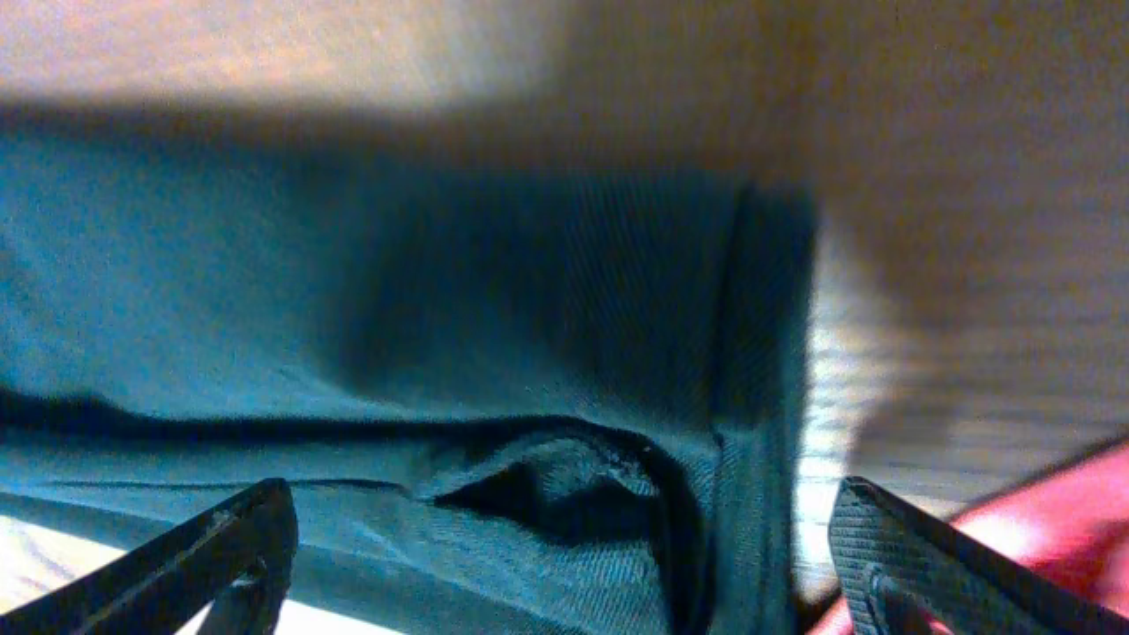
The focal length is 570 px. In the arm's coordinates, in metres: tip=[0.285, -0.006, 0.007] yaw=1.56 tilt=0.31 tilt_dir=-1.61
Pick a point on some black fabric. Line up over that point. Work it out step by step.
Black fabric: at (487, 350)
Spot straight below the gripper: (583, 470)
Error right in the picture ≈ -0.019 m
Error up in the picture ≈ 0.021 m
Picture right, in the arm's axes = (cos(yaw), sin(yaw)) = (cos(1.56), sin(1.56)) = (0.011, 1.000)
Picture up, in the arm's axes = (-sin(yaw), cos(yaw)) = (-1.000, 0.011)
Move = error right · picture right + error up · picture up = -0.019 · (0.011, 1.000) + 0.021 · (-1.000, 0.011) = (-0.021, -0.019) m
Target = tip + move = (0.285, -0.006) + (-0.021, -0.019) = (0.264, -0.025) m
Distance to move = √((-0.021)² + (-0.019)²) = 0.028 m
Already lined up (within 0.02 m)? 0.028 ≥ 0.02, so no
